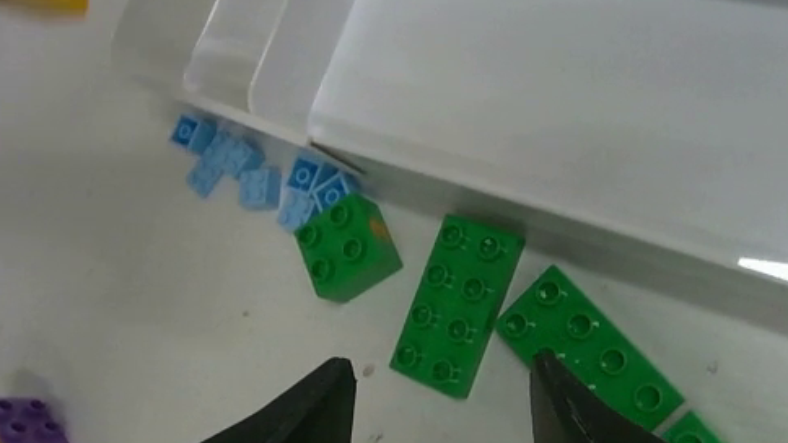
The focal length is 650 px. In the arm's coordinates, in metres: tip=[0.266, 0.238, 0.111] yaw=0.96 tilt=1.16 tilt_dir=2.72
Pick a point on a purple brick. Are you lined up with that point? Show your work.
Purple brick: pixel (13, 437)
Going straight down, the gripper lands at: (551, 396)
Offset right in the image ≈ -0.253 m
Offset up in the image ≈ -0.010 m
Image right, in the arm's axes = (cos(yaw), sin(yaw)) = (cos(0.96), sin(0.96)) = (0.574, 0.819)
Image up, in the arm's axes = (-sin(yaw), cos(yaw)) = (-0.819, 0.574)
Move = offset right × image right + offset up × image up = -0.253 × (0.574, 0.819) + (-0.010) × (-0.819, 0.574) = (-0.137, -0.213) m
New position = tip + move = (0.266, 0.238) + (-0.137, -0.213) = (0.129, 0.025) m
Length of the move = √((-0.137)² + (-0.213)²) = 0.253 m
Lined up (within 0.02 m)? 0.253 ≥ 0.02, so no
